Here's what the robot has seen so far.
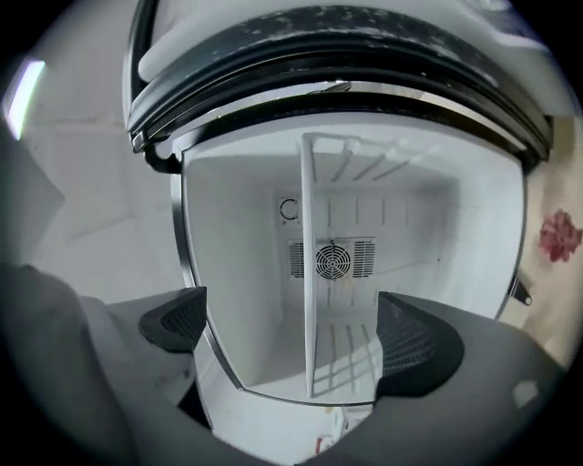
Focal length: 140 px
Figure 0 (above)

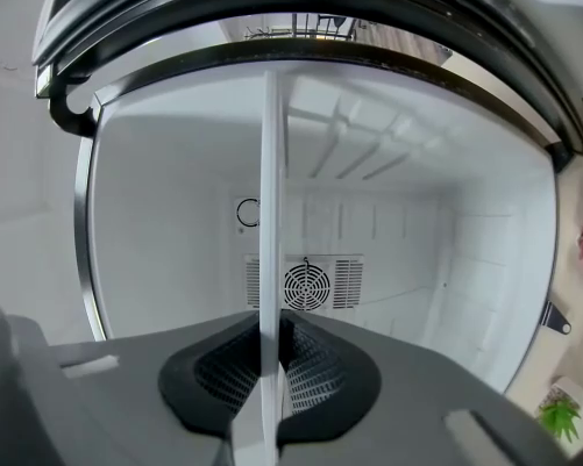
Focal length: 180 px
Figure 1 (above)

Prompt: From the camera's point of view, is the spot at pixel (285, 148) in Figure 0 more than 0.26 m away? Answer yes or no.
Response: no

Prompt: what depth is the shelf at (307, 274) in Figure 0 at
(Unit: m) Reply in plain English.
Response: The shelf at (307, 274) in Figure 0 has a depth from the camera of 0.097 m.

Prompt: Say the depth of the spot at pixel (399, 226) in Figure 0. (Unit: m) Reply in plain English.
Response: From where the picture was taken, the spot at pixel (399, 226) in Figure 0 is about 0.259 m away.

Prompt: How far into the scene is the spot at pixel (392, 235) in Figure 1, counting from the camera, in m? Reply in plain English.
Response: From the lens, the spot at pixel (392, 235) in Figure 1 is about 0.285 m away.

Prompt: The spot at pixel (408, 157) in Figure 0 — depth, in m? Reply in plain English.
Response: The range from the camera to the spot at pixel (408, 157) in Figure 0 is 0.108 m.

